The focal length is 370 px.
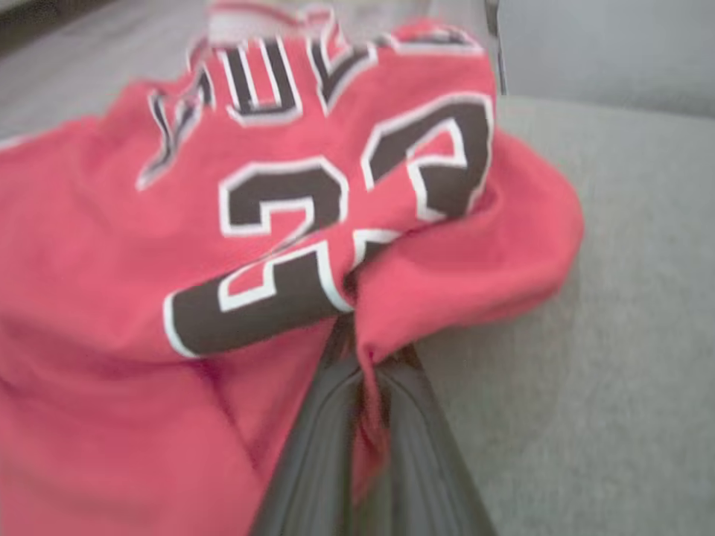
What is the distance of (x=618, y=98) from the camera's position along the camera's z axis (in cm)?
41.2

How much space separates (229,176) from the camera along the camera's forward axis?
12.3cm

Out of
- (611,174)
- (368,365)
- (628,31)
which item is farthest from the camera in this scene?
(628,31)

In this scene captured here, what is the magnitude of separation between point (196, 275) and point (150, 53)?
5.054 ft

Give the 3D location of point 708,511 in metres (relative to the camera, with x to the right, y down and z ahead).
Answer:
(0.099, 0.068, 0.090)

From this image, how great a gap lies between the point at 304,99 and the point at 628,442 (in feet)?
0.507

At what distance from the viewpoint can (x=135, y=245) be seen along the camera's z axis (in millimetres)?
116

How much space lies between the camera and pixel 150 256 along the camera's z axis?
115 mm

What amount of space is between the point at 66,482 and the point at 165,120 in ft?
0.417

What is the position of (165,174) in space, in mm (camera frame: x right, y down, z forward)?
(-65, -32, 126)

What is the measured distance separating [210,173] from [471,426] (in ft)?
0.384

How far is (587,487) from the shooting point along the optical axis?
9.7 cm

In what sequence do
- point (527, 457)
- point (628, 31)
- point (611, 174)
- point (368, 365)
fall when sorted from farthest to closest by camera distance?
point (628, 31)
point (611, 174)
point (527, 457)
point (368, 365)

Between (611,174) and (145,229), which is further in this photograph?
(611,174)

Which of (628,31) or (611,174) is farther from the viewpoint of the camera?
(628,31)

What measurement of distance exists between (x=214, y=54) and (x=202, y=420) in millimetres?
139

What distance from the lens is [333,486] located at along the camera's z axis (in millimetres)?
56

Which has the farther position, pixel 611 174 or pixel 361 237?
pixel 611 174

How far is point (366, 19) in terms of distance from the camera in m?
1.488

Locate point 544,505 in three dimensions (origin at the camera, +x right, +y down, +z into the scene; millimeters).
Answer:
(52, 66, 94)

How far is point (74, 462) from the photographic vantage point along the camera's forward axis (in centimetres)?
10.1

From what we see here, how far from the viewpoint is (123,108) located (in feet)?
0.519

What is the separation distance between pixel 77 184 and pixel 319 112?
9.3 centimetres
